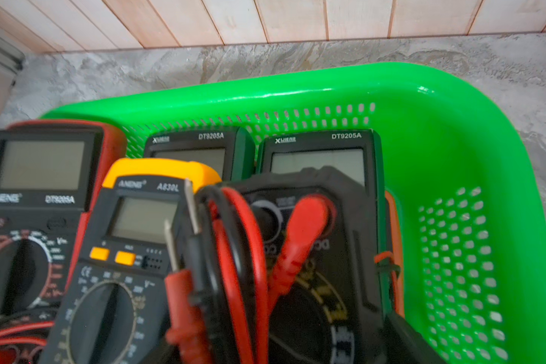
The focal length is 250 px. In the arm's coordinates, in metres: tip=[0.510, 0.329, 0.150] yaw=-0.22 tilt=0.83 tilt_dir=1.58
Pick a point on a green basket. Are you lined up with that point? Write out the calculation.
Green basket: at (485, 307)
Spot straight below the gripper: (333, 304)
Error right in the picture ≈ 0.087 m
Error up in the picture ≈ 0.006 m
Picture right, in the arm's axes = (cos(yaw), sin(yaw)) = (cos(-0.22), sin(-0.22)) = (0.976, -0.218)
Picture up, in the arm's axes = (-sin(yaw), cos(yaw)) = (0.218, 0.976)
Move = error right * picture right + error up * picture up = 0.087 * (0.976, -0.218) + 0.006 * (0.218, 0.976) = (0.086, -0.013) m
Target = tip + move = (0.510, 0.329) + (0.086, -0.013) = (0.596, 0.316) m
Distance to move = sqrt(0.086^2 + (-0.013)^2) = 0.087 m
Lined up (within 0.02 m)? 0.087 >= 0.02, so no
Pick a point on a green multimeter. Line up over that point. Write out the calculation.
Green multimeter: at (343, 149)
Spot straight below the gripper: (333, 304)
Error right in the picture ≈ 0.021 m
Error up in the picture ≈ 0.096 m
Picture right, in the arm's axes = (cos(yaw), sin(yaw)) = (cos(-0.22), sin(-0.22)) = (0.976, -0.218)
Picture up, in the arm's axes = (-sin(yaw), cos(yaw)) = (0.218, 0.976)
Move = error right * picture right + error up * picture up = 0.021 * (0.976, -0.218) + 0.096 * (0.218, 0.976) = (0.041, 0.089) m
Target = tip + move = (0.510, 0.329) + (0.041, 0.089) = (0.551, 0.418) m
Distance to move = sqrt(0.041^2 + 0.089^2) = 0.098 m
Already lined up (within 0.02 m)? 0.098 >= 0.02, so no
